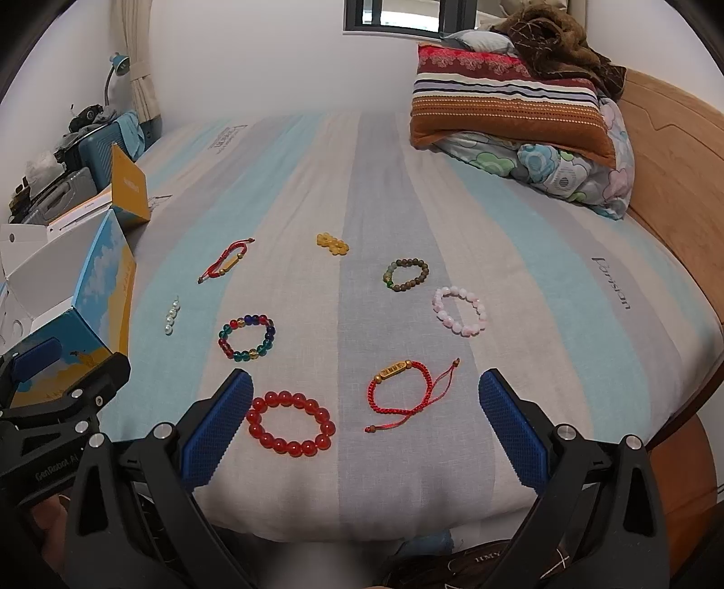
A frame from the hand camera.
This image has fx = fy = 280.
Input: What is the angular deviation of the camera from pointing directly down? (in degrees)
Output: 43°.
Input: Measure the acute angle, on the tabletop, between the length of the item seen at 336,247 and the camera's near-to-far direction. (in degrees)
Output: 49°.
